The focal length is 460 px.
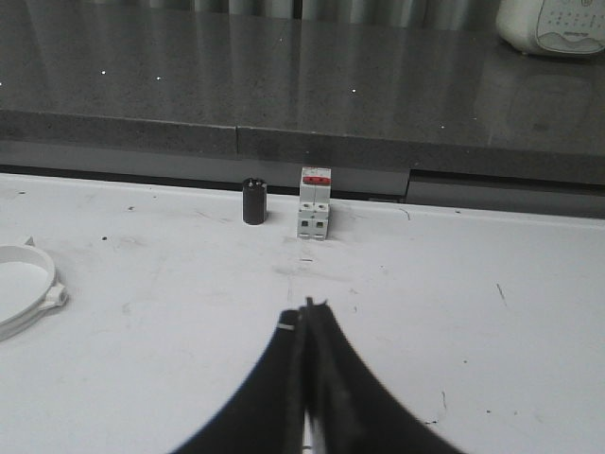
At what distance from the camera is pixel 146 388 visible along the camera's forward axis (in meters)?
0.382

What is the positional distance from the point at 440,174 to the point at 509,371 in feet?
0.916

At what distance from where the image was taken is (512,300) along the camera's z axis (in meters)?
0.487

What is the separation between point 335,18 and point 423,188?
2.236ft

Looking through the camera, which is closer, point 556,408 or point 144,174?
point 556,408

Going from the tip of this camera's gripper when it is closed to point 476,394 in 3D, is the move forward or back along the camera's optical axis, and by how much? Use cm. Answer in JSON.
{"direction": "forward", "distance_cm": 27.5}

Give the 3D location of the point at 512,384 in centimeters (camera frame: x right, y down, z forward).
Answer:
(18.3, 14.4, 40.2)

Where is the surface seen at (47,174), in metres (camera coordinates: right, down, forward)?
(-0.345, -0.057, 0.644)

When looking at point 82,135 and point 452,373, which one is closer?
point 452,373

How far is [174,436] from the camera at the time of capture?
0.350 m

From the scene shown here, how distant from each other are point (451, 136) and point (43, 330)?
49.5 cm

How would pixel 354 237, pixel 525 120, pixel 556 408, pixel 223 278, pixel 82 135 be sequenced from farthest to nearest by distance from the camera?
pixel 525 120, pixel 82 135, pixel 354 237, pixel 223 278, pixel 556 408

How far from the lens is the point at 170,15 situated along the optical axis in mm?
1041

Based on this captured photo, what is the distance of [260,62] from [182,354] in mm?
543

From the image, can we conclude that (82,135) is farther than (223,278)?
Yes

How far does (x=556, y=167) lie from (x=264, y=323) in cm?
40.1

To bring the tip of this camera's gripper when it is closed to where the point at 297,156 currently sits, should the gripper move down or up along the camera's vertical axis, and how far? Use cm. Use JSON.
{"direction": "up", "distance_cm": 10.8}

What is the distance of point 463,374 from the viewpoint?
40.8cm

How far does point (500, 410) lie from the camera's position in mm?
381

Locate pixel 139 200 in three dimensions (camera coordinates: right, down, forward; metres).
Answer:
(-0.208, -0.021, 0.606)

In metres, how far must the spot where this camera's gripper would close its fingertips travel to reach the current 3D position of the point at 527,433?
0.333

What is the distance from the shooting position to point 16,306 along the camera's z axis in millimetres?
448

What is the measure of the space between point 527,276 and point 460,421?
0.707ft

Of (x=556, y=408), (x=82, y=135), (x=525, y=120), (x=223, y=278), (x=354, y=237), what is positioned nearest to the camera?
(x=556, y=408)

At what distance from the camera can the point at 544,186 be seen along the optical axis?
1.996ft

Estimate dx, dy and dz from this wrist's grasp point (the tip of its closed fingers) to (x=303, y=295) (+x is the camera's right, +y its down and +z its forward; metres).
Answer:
(0.002, 0.050, 0.362)

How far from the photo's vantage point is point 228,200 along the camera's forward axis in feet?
2.022
